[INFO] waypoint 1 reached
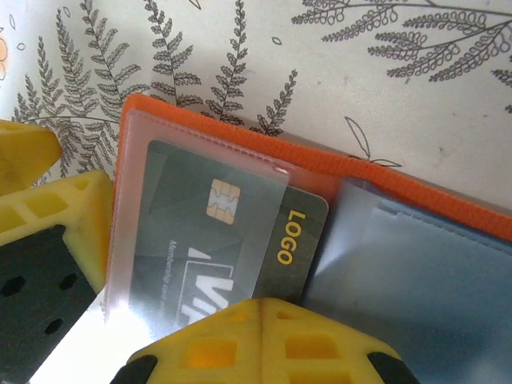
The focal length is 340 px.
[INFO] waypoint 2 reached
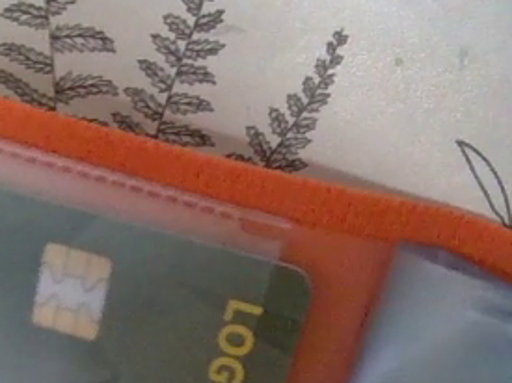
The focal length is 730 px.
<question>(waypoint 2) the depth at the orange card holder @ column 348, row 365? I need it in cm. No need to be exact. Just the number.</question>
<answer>9</answer>
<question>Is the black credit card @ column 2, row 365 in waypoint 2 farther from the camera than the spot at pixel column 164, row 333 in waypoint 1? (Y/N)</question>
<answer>N</answer>
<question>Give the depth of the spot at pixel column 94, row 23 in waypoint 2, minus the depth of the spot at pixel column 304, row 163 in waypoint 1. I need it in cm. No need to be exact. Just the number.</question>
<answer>2</answer>
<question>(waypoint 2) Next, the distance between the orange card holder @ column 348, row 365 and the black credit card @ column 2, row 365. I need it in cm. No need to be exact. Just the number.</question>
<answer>4</answer>
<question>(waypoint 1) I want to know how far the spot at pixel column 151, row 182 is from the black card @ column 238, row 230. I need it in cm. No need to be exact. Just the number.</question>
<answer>3</answer>
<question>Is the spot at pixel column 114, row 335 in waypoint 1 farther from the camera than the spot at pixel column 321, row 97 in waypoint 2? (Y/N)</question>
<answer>Y</answer>
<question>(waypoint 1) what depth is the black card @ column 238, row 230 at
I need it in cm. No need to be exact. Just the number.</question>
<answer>9</answer>
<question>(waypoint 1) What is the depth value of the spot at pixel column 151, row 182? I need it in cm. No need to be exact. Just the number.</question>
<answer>10</answer>
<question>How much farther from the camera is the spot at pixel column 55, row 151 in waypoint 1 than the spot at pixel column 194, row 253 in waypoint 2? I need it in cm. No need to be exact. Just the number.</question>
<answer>6</answer>
